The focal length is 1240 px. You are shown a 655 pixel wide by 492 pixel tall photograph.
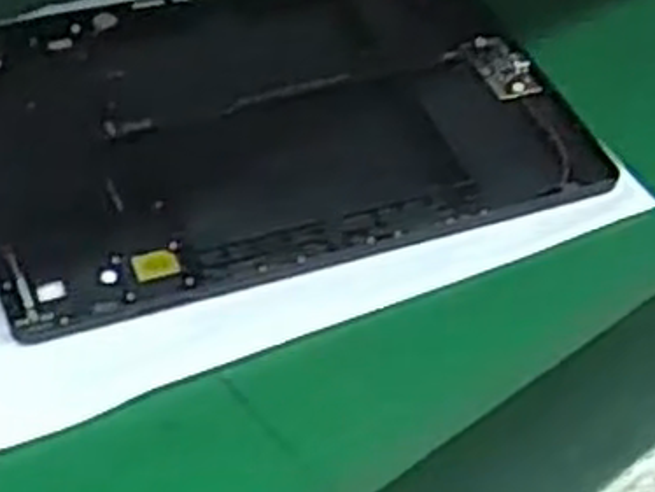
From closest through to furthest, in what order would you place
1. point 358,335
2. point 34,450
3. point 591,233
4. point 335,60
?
point 34,450
point 358,335
point 591,233
point 335,60

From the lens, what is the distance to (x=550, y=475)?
379 mm

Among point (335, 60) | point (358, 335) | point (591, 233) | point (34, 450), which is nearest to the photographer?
point (34, 450)

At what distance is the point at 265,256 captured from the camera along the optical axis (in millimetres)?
439

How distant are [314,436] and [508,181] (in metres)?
0.14

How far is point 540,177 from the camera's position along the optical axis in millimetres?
483

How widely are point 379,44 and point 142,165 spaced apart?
124 mm

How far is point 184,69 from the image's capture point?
0.51m

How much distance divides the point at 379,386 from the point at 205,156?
122 mm

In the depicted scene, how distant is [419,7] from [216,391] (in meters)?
0.23

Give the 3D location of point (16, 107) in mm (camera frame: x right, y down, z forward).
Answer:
(-119, -53, 481)

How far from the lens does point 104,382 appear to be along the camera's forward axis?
396mm

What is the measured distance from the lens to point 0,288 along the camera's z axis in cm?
41.7

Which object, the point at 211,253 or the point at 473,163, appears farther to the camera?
the point at 473,163

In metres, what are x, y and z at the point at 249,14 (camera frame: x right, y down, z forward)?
(-0.033, -0.099, 0.533)

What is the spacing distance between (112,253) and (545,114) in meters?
0.19

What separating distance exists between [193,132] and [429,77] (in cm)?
10.6

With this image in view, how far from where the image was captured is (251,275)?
432mm

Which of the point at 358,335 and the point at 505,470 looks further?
the point at 358,335

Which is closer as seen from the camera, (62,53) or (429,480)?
(429,480)

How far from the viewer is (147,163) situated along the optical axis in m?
0.47

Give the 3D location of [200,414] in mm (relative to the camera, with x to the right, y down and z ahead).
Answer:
(-40, 54, 396)

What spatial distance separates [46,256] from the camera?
430mm
